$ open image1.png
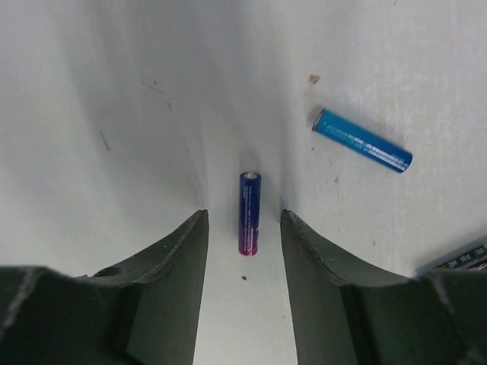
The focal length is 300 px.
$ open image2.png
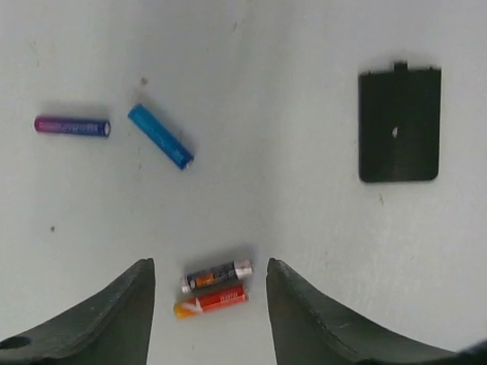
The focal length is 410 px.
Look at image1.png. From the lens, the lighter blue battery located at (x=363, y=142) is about 0.124 m away.
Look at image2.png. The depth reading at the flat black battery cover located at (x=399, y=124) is 0.200 m.
